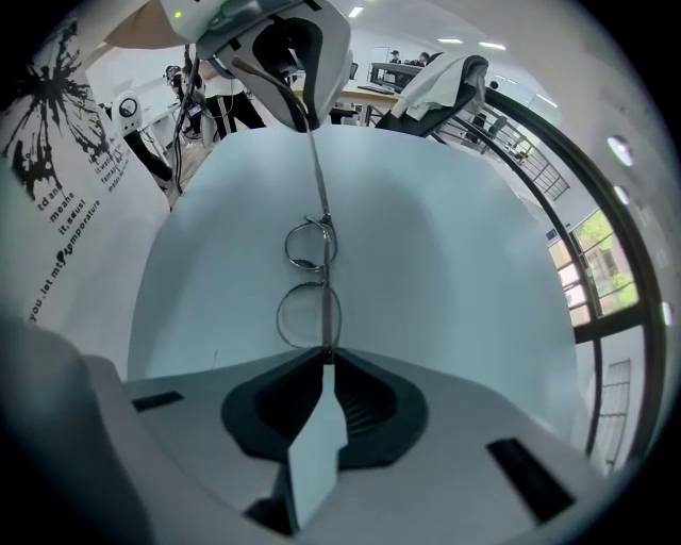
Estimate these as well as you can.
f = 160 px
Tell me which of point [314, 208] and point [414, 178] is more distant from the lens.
I'd go with point [414, 178].
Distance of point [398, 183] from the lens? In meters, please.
Estimated at 0.238 m.
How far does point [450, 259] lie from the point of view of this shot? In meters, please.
Close to 0.183 m.
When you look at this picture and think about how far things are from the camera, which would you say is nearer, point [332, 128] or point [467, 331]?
Pretty sure it's point [467, 331].
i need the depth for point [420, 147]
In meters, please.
Around 0.315 m.
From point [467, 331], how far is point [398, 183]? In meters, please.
approx 0.238 m
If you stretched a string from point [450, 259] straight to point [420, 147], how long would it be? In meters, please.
Just about 0.329 m.
